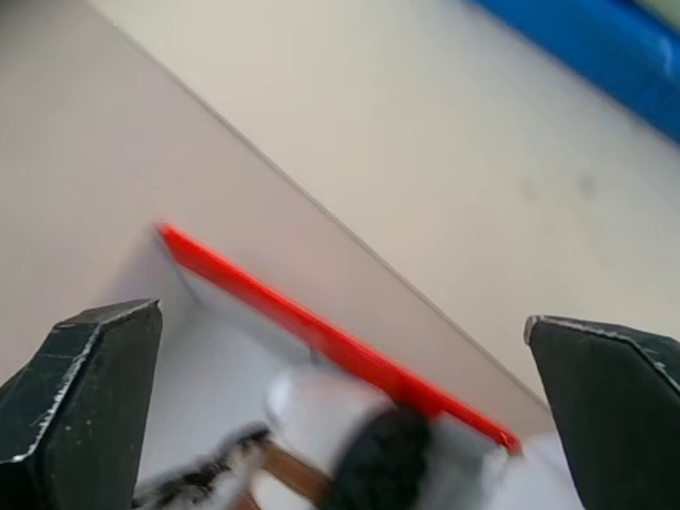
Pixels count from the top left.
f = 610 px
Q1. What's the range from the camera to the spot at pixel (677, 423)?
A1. 2.7 inches

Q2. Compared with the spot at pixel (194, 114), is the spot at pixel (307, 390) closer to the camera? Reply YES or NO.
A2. YES

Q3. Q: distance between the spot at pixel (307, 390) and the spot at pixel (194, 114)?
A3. 7.3 inches

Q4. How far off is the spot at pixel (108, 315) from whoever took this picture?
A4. 3.2 inches

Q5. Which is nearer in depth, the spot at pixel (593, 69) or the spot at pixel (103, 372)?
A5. The spot at pixel (103, 372)

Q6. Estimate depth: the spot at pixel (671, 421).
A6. 2.7 inches

